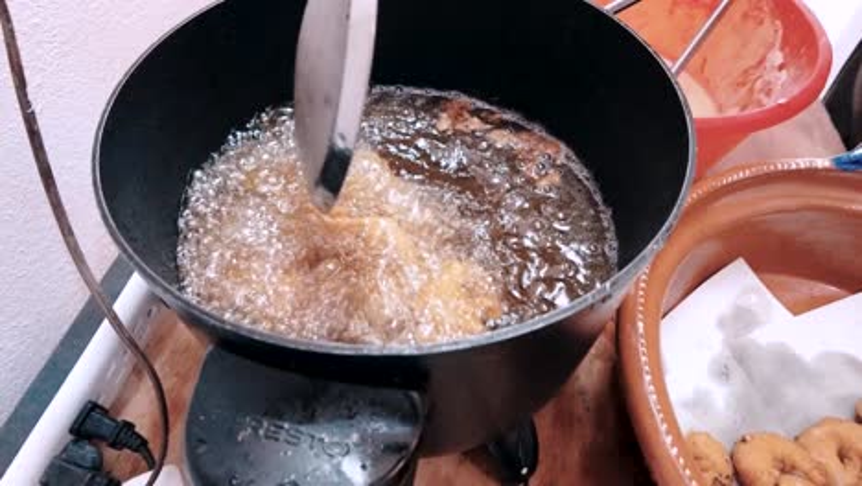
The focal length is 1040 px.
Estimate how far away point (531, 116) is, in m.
0.564
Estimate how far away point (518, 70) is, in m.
0.551
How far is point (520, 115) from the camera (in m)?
0.567
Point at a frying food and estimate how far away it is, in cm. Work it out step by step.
Position in the image: (395, 229)
Edge pixels: (181, 240), (608, 214)
Apparent span = √((608 − 181)² + (240 − 214)²) = 428 px
Actual span ≈ 20.5 cm
Depth = focal length × actual span ÷ apparent span = 1040 × 20.5 ÷ 428 = 49.8 cm
